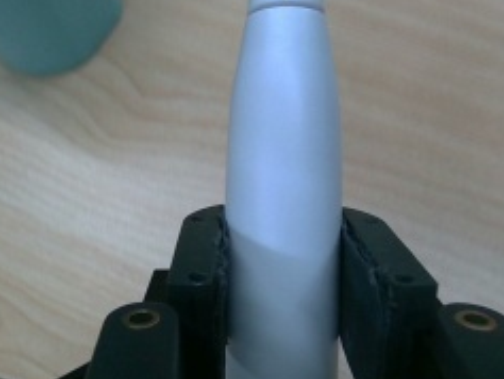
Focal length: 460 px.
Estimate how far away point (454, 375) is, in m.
0.062
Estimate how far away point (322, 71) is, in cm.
9.4
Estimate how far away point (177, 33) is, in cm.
22.8
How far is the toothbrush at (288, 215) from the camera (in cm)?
9.2
